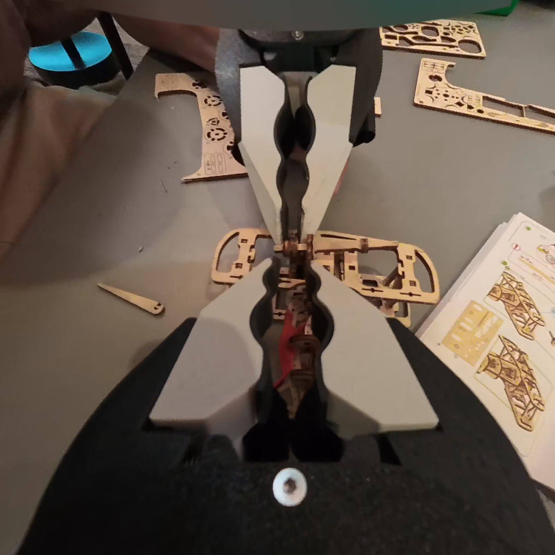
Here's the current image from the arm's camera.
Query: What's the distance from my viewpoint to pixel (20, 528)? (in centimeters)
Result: 14 cm from the camera.
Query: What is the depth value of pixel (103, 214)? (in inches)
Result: 10 in.
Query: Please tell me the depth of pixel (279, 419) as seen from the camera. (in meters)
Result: 0.16 m.
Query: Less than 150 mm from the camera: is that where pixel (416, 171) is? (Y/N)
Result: N
